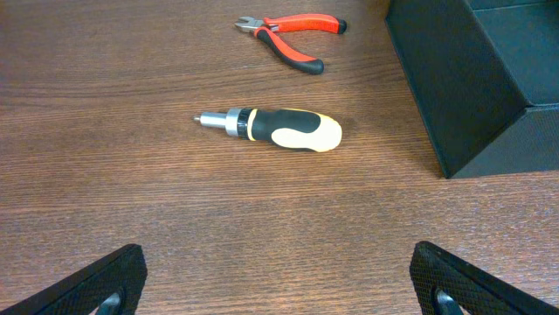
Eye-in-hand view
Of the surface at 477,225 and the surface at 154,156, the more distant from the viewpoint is the surface at 154,156.
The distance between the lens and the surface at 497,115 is 15 cm.
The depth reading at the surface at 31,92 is 27 cm.
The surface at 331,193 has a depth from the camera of 20 cm.
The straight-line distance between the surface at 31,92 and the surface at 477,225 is 40 cm.
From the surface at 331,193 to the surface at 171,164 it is 13 cm.
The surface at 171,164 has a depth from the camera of 22 cm.
